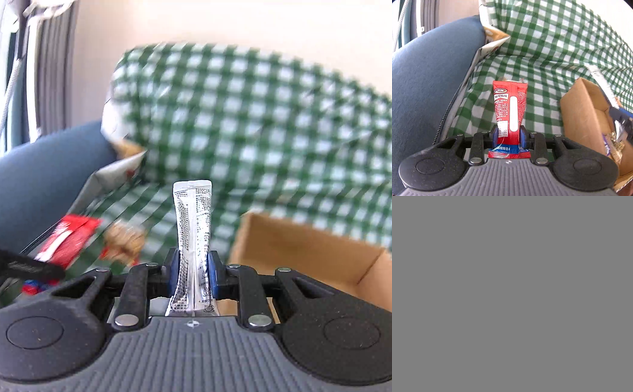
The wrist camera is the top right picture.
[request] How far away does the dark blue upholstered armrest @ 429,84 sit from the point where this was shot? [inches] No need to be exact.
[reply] Approximately 6 in
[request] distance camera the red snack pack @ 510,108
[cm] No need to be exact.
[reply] Approximately 16 cm
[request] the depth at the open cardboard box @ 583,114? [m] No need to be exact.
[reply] Approximately 0.25 m
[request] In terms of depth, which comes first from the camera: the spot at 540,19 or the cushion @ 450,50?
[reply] The cushion @ 450,50
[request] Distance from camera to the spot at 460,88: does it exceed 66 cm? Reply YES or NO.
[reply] NO
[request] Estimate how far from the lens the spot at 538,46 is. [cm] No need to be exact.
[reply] Approximately 44 cm
